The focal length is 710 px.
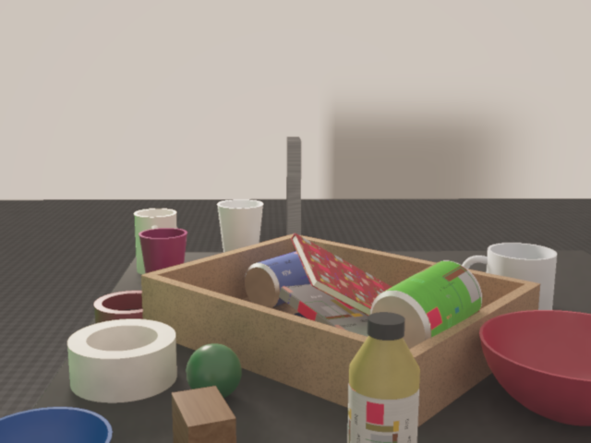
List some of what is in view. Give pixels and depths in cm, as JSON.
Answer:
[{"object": "cup", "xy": [239, 223], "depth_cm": 117.5}, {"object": "bottle", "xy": [383, 385], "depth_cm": 55.2}, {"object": "ball", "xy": [214, 369], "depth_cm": 70.6}]

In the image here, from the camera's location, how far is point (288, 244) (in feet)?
3.62

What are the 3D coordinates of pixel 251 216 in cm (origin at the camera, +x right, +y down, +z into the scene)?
(-7.2, -0.8, 117.8)

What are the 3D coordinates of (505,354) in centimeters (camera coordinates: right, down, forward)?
(22.7, 14.4, 77.1)

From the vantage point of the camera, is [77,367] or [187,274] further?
[187,274]

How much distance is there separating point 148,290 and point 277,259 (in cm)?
19.4

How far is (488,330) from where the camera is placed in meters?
0.76

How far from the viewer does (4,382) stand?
2236 millimetres

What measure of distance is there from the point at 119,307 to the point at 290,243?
10.90 inches

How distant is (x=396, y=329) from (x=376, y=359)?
1.11 inches

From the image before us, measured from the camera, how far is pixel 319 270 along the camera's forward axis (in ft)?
2.68

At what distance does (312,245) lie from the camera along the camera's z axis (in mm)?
892

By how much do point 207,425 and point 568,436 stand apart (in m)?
0.34

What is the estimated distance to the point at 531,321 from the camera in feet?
2.61

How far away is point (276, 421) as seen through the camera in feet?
2.26

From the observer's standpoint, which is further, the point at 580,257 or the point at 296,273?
the point at 580,257

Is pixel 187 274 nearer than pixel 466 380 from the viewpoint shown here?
No

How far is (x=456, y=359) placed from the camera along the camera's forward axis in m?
0.72
